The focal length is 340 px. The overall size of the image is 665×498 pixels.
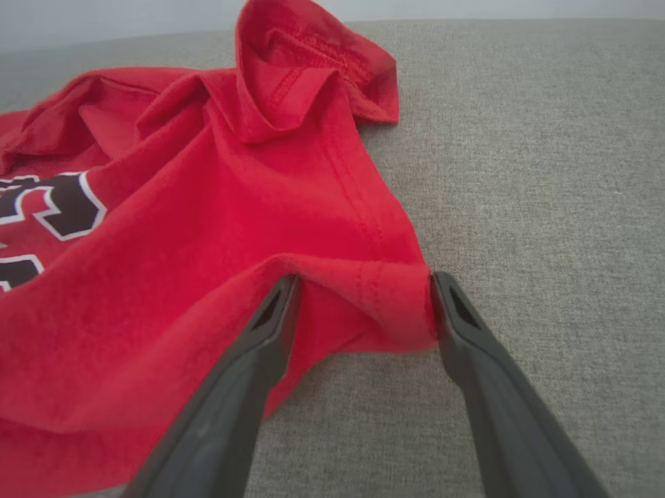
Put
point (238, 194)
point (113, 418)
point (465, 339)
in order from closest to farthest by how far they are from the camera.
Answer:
point (465, 339) < point (113, 418) < point (238, 194)

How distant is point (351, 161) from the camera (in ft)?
0.45

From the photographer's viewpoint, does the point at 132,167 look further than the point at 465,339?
Yes

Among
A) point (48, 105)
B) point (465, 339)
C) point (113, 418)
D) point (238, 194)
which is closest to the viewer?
point (465, 339)

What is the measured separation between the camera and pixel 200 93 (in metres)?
0.15

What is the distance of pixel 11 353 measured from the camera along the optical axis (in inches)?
4.74

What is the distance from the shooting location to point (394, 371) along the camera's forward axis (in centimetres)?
11.8

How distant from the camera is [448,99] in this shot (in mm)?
181

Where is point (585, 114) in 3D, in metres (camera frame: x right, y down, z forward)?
(0.133, -0.072, 0.161)

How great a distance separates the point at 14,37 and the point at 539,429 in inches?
28.28

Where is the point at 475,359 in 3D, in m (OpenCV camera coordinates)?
(0.031, 0.024, 0.071)

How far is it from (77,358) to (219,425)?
8.6cm

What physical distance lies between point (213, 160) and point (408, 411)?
120mm

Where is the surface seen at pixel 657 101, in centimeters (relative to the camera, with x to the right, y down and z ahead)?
(17.9, -8.2, 16.0)

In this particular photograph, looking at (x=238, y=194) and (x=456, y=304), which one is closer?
(x=456, y=304)

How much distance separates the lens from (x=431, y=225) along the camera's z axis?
0.14m

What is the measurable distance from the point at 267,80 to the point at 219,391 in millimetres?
122

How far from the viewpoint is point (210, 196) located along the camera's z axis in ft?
0.46

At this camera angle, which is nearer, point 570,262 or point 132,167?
point 570,262

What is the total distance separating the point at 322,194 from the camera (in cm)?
12.9

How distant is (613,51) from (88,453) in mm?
329

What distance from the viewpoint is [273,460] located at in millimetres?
113

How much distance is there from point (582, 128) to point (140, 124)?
8.11 inches
